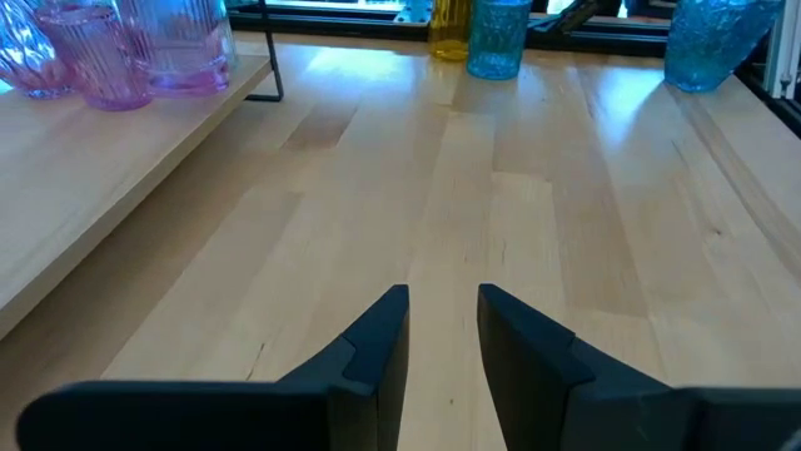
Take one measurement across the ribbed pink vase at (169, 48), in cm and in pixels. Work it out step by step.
True size ≈ 7.2 cm
Edges: (137, 48), (229, 48)
Size in the image = 229 - 137 = 92 px
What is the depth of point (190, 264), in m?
0.260
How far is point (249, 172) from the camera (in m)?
0.335
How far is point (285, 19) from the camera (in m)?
0.580
